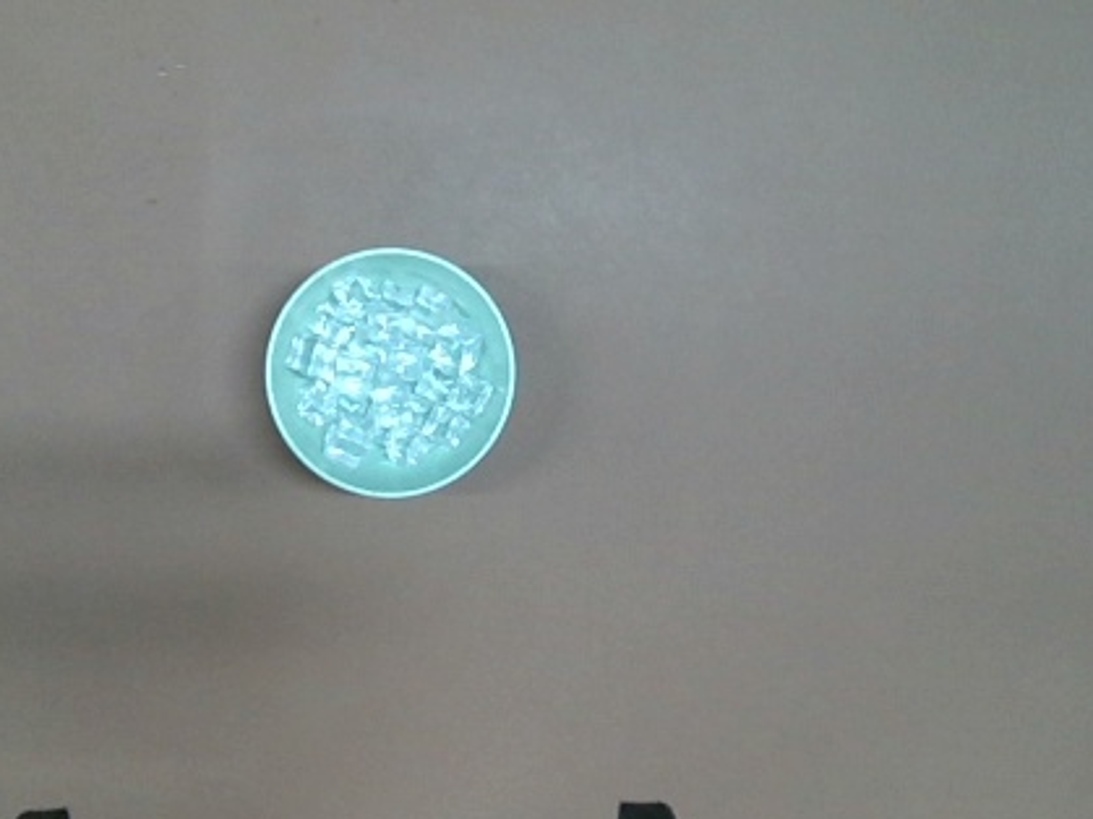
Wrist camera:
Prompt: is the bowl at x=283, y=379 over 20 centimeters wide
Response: nope

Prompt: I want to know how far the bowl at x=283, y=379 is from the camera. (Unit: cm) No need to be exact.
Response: approx. 56 centimeters

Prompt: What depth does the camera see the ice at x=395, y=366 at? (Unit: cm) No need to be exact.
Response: approx. 57 centimeters

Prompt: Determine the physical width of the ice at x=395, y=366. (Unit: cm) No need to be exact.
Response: approx. 11 centimeters

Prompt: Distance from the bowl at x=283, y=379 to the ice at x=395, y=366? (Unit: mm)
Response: approx. 64 millimeters

